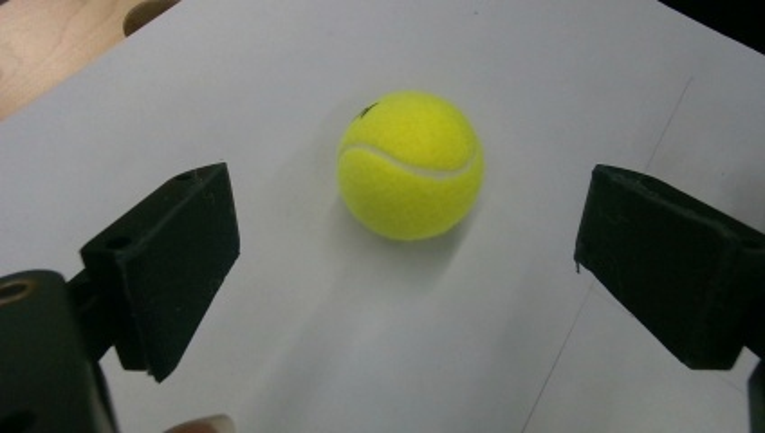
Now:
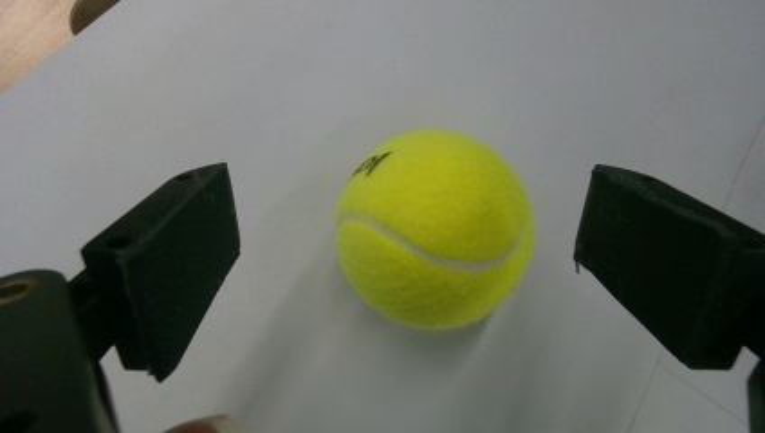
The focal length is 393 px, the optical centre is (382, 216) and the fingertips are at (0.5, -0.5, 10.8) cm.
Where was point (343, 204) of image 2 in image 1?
[343, 140]
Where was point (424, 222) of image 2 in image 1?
[401, 140]
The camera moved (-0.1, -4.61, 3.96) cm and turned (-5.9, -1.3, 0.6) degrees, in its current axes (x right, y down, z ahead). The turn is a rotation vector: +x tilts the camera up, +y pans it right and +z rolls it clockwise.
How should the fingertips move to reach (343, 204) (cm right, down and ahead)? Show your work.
Same point in image 1: (343, 140)
Lens distortion: small
Without the rotation = (343, 140) rotated by (5.9, 1.3, -0.6) degrees = (350, 98)
Shift in y = 98 − 204 = -106 px
Pixels from centre = 98 − 216 = -118 px
Depth = (focal length × move down − pixels from centre × move ahead) ÷ shift = (393 × (-4.61) − (-118) × 3.96) ÷ (-106) = (-1811.73 − (-467.28)) ÷ (-106) = -1344.45 ÷ (-106) = 12.7 cm
Right of the camera = (x − centre x) × depth ÷ focal length = (343 − 382) × 12.7 ÷ 393 = -1.3 cm
Down from the camera = (y − centre y) × depth ÷ focal length = (204 − 216) × 12.7 ÷ 393 = -0.4 cm
Offset = (right, down, depth) − fingertips = (-1.3, -0.4, 12.7) − (0.5, -0.5, 10.8) = (-1.8, 0.1, 1.9) cm
Would the fingertips close on that exact spot? no
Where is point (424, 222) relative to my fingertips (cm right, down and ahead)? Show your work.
Same point in image 1: (401, 140)
Lens distortion: small
Without the rotation = (401, 140) rotated by (5.9, 1.3, -0.6) degrees = (410, 97)
Shift in y = 97 − 222 = -125 px
Pixels from centre = 97 − 216 = -119 px
Depth = (focal length × move down − pixels from centre × move ahead) ÷ shift = (393 × (-4.61) − (-119) × 3.96) ÷ (-125) = (-1811.73 − (-471.24)) ÷ (-125) = -1340.49 ÷ (-125) = 10.7 cm
Right of the camera = (x − centre x) × depth ÷ focal length = (424 − 382) × 10.7 ÷ 393 = 1.1 cm
Down from the camera = (y − centre y) × depth ÷ focal length = (222 − 216) × 10.7 ÷ 393 = 0.2 cm
Offset = (right, down, depth) − fingertips = (1.1, 0.2, 10.7) − (0.5, -0.5, 10.8) = (0.6, 0.7, -0.1) cm
Would the fingertips close on that exact spot? yes
